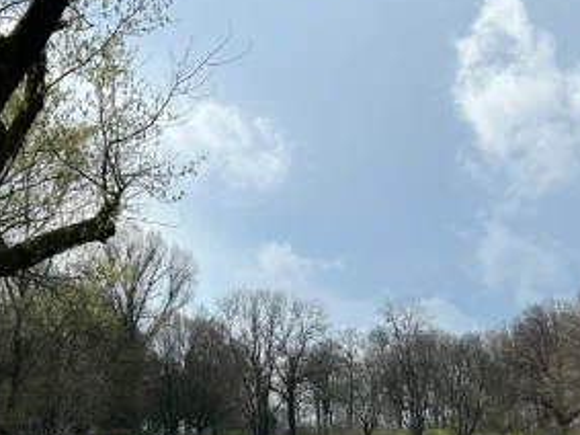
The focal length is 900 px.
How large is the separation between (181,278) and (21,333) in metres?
37.4

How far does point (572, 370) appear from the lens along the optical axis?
5258cm

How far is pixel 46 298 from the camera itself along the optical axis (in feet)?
131

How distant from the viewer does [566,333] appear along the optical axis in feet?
204

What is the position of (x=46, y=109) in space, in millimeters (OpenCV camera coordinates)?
(-3269, -1423, 12444)

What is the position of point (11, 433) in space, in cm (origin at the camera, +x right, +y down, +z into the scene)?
(-1405, 1094, 4524)

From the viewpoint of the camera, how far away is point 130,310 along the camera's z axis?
6715 centimetres

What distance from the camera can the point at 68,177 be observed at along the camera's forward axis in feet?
40.5

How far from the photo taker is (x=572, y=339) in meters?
56.2

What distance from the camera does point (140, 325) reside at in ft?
236

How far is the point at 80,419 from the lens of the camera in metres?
50.7

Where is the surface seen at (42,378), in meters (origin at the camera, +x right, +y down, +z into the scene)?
(-12.45, 8.13, 45.27)

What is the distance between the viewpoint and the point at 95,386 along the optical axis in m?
51.1
